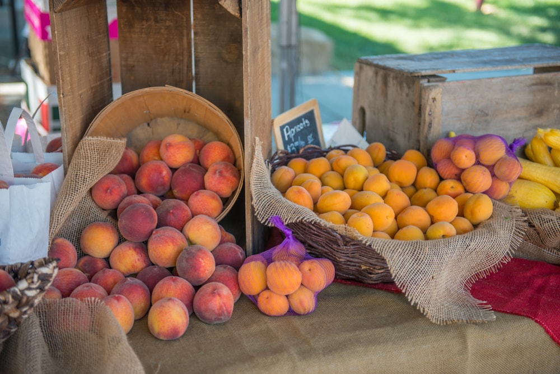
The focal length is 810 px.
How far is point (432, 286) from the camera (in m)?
1.296
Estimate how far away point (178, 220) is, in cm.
137.8
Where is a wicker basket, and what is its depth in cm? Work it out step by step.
Pixel: (331, 240)
Endpoints: (284, 150), (365, 282)
Span in the image = √((365 - 284)² + (282 - 150)²) = 155 px
Real span ≈ 25.8 cm
Distance = focal length × real span / span in the image = 810 × 25.8 / 155 = 134.8 cm
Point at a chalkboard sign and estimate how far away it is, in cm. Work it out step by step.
Pixel: (298, 127)
Endpoints: (276, 143), (318, 114)
Span in the image = √((318 - 276)² + (143 - 114)²) = 51 px
Real span ≈ 11.0 cm
Distance = focal length × real span / span in the image = 810 × 11.0 / 51 = 174.7 cm
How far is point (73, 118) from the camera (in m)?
1.434
